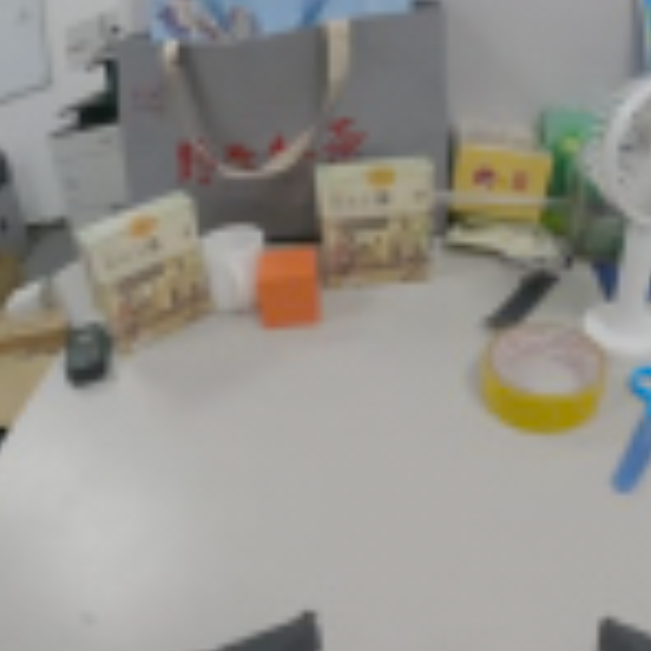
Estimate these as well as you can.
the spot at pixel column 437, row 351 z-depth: 436 millimetres
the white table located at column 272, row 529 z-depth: 316 millimetres
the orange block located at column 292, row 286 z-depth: 469 millimetres
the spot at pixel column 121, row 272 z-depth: 454 millimetres
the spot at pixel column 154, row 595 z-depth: 286 millimetres
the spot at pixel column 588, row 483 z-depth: 308 millimetres
